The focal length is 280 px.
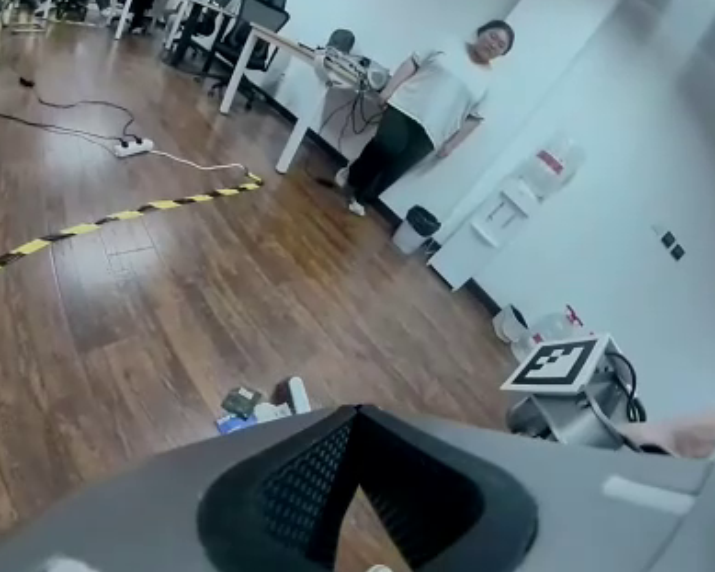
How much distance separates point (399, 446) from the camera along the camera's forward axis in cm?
8.3

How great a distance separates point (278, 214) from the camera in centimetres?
137.9

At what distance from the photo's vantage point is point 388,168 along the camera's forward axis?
1813 millimetres

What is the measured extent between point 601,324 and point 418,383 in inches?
64.49

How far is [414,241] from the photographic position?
1908 millimetres

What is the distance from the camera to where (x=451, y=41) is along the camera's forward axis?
1.281 m

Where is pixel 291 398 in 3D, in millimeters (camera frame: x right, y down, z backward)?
(-181, 311, -728)

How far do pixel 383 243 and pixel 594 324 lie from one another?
1.689 metres

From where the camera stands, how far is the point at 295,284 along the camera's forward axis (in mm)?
1110

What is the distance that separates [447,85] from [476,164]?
23.80 inches

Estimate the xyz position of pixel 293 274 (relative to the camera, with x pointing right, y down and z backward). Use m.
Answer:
(-0.269, -0.046, -1.142)

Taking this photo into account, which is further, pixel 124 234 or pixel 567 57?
pixel 567 57

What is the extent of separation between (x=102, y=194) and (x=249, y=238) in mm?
621

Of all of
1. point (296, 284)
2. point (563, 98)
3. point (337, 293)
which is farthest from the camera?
point (563, 98)

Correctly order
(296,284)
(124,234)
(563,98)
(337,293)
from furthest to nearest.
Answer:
(563,98) → (337,293) → (296,284) → (124,234)

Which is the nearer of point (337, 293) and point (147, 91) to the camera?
point (337, 293)

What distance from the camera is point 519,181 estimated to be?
161.8 cm

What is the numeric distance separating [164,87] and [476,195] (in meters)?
2.625

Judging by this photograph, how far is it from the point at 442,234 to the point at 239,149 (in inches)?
62.18

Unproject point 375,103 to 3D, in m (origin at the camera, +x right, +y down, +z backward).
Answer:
(0.125, -1.192, -1.614)

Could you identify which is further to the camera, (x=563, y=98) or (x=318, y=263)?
(x=563, y=98)

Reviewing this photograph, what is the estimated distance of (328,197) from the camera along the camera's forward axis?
1.869 meters

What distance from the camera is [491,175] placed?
1.810 meters
